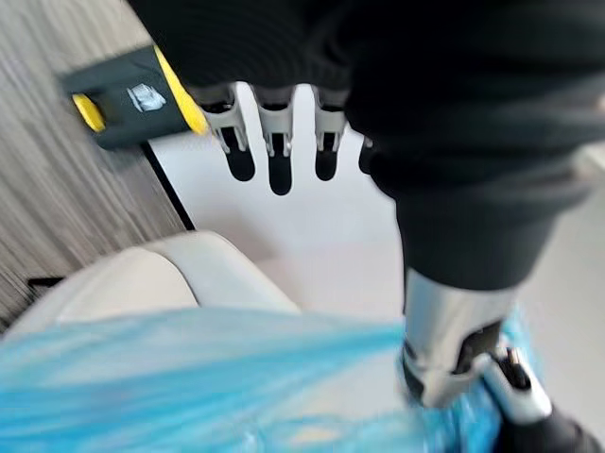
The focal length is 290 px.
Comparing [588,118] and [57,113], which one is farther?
[57,113]

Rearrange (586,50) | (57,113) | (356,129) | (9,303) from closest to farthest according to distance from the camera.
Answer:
(586,50) < (356,129) < (9,303) < (57,113)

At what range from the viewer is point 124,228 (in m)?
1.175

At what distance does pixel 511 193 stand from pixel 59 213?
3.846 ft

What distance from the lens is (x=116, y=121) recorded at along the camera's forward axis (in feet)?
3.375

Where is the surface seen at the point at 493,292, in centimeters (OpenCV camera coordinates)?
(4.0, 1.3, 6.2)

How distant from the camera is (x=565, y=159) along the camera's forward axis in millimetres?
48

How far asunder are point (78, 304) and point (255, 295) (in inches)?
16.49

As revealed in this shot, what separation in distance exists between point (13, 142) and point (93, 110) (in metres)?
0.315

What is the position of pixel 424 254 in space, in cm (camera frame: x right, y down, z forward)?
(2.6, 0.5, 6.4)

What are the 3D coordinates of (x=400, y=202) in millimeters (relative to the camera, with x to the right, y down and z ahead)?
(19, -7, 61)

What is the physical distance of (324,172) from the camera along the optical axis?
0.194 m

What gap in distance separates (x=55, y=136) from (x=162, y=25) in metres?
1.234

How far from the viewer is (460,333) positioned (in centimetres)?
7.1

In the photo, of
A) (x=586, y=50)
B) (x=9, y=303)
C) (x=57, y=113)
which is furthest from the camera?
(x=57, y=113)

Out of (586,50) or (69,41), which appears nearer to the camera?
(586,50)

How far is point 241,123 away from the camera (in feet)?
0.483

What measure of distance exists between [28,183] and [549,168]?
1.145m

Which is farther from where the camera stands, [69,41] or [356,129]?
[69,41]

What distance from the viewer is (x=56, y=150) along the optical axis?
0.927m

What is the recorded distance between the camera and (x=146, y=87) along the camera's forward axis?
0.964 m

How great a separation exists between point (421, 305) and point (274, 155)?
13.6 centimetres

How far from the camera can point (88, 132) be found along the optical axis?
1.102m
